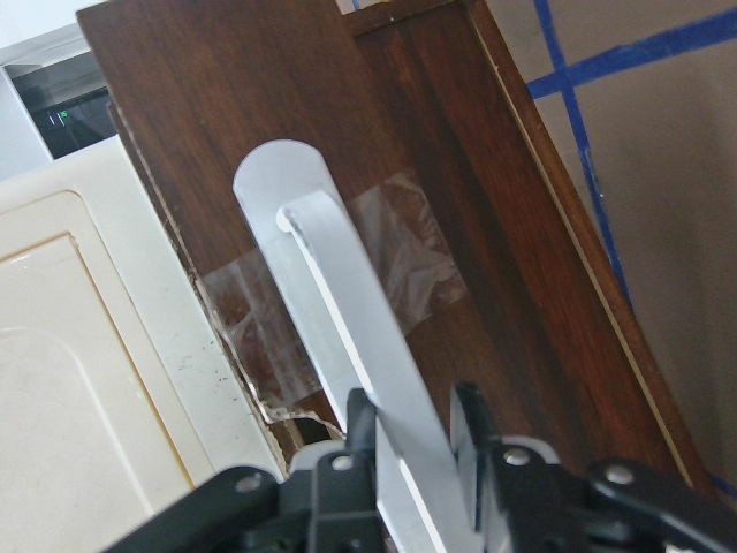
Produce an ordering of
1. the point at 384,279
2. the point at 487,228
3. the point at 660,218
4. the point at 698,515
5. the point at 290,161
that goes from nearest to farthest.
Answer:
the point at 698,515
the point at 290,161
the point at 384,279
the point at 660,218
the point at 487,228

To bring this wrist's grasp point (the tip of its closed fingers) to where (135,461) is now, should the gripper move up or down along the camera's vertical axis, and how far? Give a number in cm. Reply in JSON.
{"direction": "down", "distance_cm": 5.0}

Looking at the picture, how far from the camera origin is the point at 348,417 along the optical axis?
0.433ft

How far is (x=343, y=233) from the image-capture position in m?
0.14

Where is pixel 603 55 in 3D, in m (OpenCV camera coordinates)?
(0.101, -0.097, 0.239)

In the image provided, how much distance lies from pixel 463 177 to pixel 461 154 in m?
0.01

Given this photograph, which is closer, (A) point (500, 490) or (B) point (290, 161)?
(A) point (500, 490)

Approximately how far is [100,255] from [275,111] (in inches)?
5.45

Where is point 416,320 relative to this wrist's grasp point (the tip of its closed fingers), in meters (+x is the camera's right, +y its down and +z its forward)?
(0.002, -0.023, 0.024)

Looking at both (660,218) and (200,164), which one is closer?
(200,164)

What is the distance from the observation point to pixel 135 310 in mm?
260

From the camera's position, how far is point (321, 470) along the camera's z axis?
107 millimetres

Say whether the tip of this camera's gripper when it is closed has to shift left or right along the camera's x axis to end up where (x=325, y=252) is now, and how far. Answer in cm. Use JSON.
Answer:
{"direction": "left", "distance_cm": 2.5}

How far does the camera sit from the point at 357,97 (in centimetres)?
18.0

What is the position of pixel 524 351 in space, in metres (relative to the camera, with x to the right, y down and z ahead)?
(0.078, 0.041, 0.288)

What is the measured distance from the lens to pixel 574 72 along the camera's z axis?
26.1cm

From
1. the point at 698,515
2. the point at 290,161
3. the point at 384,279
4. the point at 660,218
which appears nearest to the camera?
the point at 698,515

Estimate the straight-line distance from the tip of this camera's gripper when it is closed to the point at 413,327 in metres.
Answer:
0.03

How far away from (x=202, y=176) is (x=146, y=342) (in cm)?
12.6

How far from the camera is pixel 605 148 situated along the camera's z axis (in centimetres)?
26.5

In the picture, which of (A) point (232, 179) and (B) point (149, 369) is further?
(B) point (149, 369)

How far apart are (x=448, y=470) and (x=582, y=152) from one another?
19.9 centimetres

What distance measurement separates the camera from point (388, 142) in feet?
0.60

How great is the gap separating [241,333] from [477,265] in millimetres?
155

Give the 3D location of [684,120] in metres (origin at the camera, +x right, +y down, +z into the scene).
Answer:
(0.124, -0.062, 0.217)

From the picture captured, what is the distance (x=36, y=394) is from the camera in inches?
9.85

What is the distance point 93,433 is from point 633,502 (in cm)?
24.3
